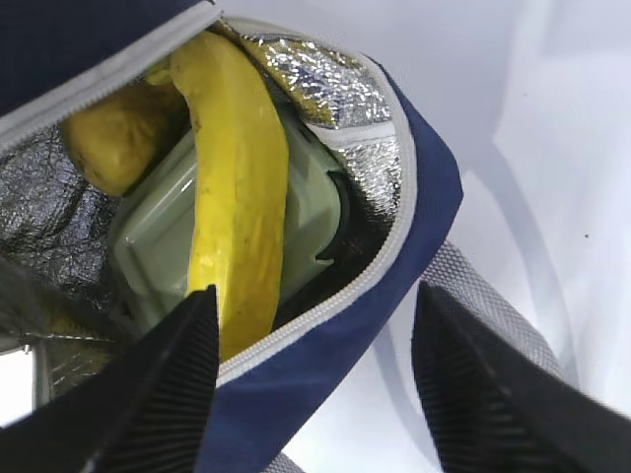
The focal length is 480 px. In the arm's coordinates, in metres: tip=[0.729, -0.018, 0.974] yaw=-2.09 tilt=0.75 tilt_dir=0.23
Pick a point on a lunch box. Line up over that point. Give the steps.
Lunch box: pixel (311, 211)
Going straight down, the gripper lands at: (467, 291)
Gap right in the image ≈ -0.052 m
Gap up in the image ≈ 0.038 m
Image right, in the arm's axes = (cos(yaw), sin(yaw)) = (cos(-2.09), sin(-2.09)) = (-0.496, -0.868)
Image up, in the arm's axes = (-sin(yaw), cos(yaw)) = (0.868, -0.496)
Move = gap right × image right + gap up × image up = -0.052 × (-0.496, -0.868) + 0.038 × (0.868, -0.496) = (0.059, 0.026) m
Goal = tip + move = (0.729, -0.018) + (0.059, 0.026) = (0.788, 0.008) m
Length of the move = √(0.059² + 0.026²) = 0.064 m
Lined up before the move (within 0.02 m)? 0.064 ≥ 0.02, so no
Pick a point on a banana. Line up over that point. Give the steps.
Banana: pixel (238, 188)
Going straight down, the gripper lands at: (467, 291)
Gap right in the image ≈ -0.064 m
Gap up in the image ≈ 0.045 m
Image right, in the arm's axes = (cos(yaw), sin(yaw)) = (cos(-2.09), sin(-2.09)) = (-0.496, -0.868)
Image up, in the arm's axes = (-sin(yaw), cos(yaw)) = (0.868, -0.496)
Move = gap right × image right + gap up × image up = -0.064 × (-0.496, -0.868) + 0.045 × (0.868, -0.496) = (0.071, 0.033) m
Goal = tip + move = (0.729, -0.018) + (0.071, 0.033) = (0.800, 0.015) m
Length of the move = √(0.071² + 0.033²) = 0.078 m
Lined up before the move (within 0.02 m)? 0.078 ≥ 0.02, so no
